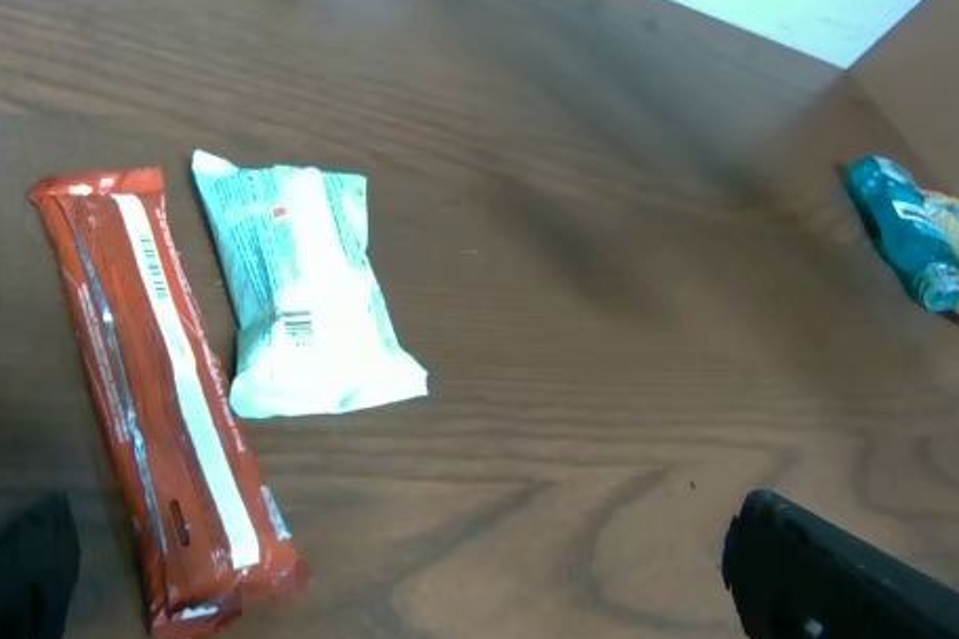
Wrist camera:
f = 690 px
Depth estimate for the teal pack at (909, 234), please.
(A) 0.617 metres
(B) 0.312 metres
(A) 0.617 metres

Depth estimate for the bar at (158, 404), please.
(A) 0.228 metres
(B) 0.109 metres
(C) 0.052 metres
(A) 0.228 metres

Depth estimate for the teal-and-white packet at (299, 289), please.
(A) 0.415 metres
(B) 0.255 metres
(B) 0.255 metres

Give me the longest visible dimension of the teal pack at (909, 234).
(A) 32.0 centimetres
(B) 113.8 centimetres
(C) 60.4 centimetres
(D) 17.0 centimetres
(D) 17.0 centimetres

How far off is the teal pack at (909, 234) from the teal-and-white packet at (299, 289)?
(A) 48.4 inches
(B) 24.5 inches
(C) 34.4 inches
(B) 24.5 inches

